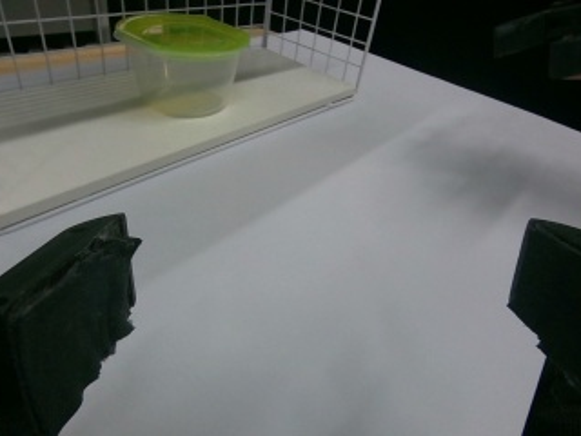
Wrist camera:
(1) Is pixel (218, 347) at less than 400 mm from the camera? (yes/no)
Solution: Yes.
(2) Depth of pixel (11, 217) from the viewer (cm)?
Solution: It's roughly 22.3 cm from the lens.
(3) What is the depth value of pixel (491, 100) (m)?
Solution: About 0.561 m from the camera.
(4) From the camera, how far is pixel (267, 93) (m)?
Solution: 0.415 m from the camera.
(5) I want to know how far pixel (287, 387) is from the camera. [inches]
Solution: About 7.2 in from the camera.
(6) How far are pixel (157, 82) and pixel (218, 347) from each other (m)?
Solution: It comes to 0.225 m.
